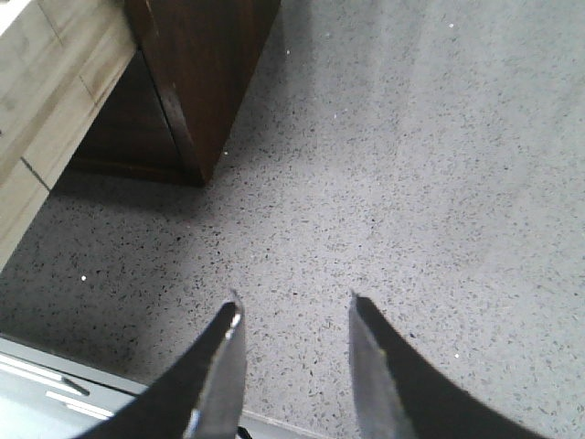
[request] What's the camera's distance to the point at [198, 118]? (Unit: mm) Reply in plain English.
[reply] It's about 295 mm away.
[request] Estimate how far from the lens the point at [185, 286] is. (Unit: mm) Reply in plain English.
[reply] 286 mm, roughly.
[request] How far is the point at [557, 100] away from the point at [185, 286]? (Unit: mm) Reply in plain English.
[reply] roughly 327 mm
[request] Camera-to-point at [557, 100] range? (Unit: mm) Reply in plain English.
[reply] Somewhere near 370 mm.
[request] Is it the case that the point at [392, 20] is closer to the camera than the point at [264, 197]?
[reply] No.
[request] how far the point at [122, 231] from the point at [198, 118]
(Unit: mm) Reply in plain English.
[reply] About 96 mm, straight-line.
[request] How far from the camera would you say the point at [288, 418] is? (Unit: mm) Reply in plain English.
[reply] 239 mm or so.
